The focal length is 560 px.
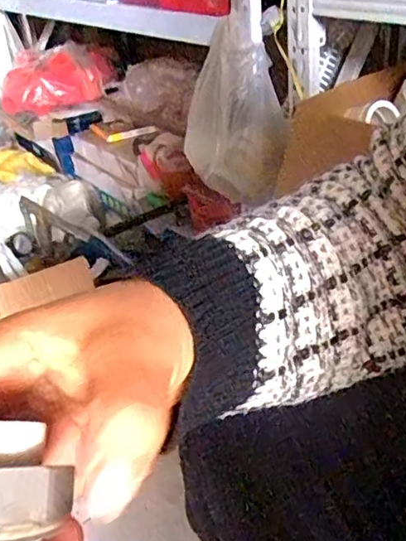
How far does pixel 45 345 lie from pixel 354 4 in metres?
0.697

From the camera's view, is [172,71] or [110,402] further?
[172,71]

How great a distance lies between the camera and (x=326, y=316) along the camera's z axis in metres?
0.283

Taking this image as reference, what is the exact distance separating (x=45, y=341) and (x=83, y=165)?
54.13 inches

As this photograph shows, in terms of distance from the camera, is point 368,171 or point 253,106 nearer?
point 368,171

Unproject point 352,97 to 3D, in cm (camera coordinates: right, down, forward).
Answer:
(24.6, -28.4, 87.6)

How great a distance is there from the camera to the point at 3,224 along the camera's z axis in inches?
53.95

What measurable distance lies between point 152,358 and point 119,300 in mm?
34

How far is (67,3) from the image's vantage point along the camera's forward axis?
124.1 cm

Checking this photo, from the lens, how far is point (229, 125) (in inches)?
33.94

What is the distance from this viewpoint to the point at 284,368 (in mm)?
273

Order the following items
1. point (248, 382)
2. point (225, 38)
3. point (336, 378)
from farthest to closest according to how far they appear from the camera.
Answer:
point (225, 38)
point (336, 378)
point (248, 382)

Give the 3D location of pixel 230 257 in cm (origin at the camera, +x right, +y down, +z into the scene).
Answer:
(1.3, -0.6, 25.5)

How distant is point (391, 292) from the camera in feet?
1.004

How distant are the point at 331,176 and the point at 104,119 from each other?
1277 millimetres

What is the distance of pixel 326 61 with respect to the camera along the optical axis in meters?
0.915

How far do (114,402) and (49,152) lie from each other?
1.486m

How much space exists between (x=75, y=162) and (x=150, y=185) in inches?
14.64

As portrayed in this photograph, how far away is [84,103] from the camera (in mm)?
1510

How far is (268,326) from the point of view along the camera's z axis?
0.859 feet

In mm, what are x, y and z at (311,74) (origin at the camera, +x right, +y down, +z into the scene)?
(170, -308, 841)

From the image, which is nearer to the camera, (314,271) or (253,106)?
(314,271)

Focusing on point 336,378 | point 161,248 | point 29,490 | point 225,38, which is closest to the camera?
point 29,490
